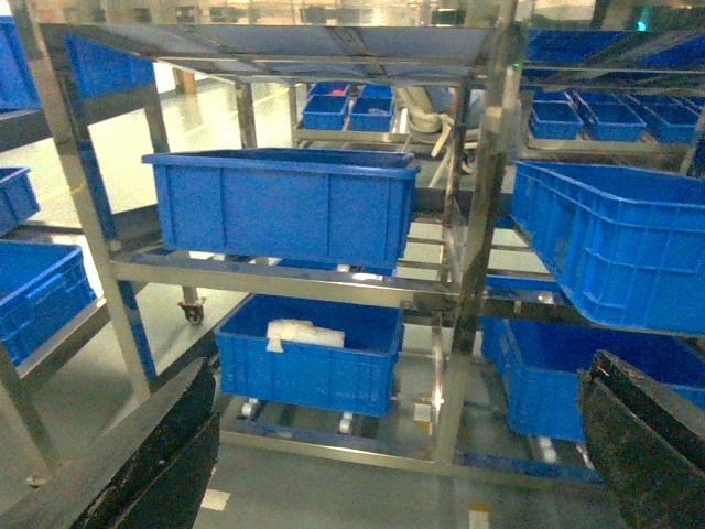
What's the depth to the spot at 613,436? Measure in centimetres. Return JSON.
=> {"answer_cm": 9.1}
If I'm looking through this camera, how far away is the spot at 241,428? Measure in centimetres. Return JSON.
=> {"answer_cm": 98.7}
Estimate depth: the spot at 129,304. Measure in centimetres. Return JSON.
=> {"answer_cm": 86.9}
For this image, determine the depth of the spot at 57,353. Measure in centimetres. Return JSON.
=> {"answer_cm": 104.4}
How far from the spot at 185,41 is the spot at 492,28? Measure in centimetres. Return JSON.
=> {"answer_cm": 49.0}
